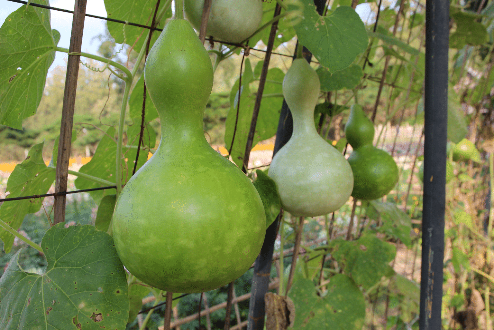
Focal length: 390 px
**how far away is the green gourd leaf at (332, 35) from the camera in this shot
I need it in centimeters.**
Somewhere near 55.2 centimetres.

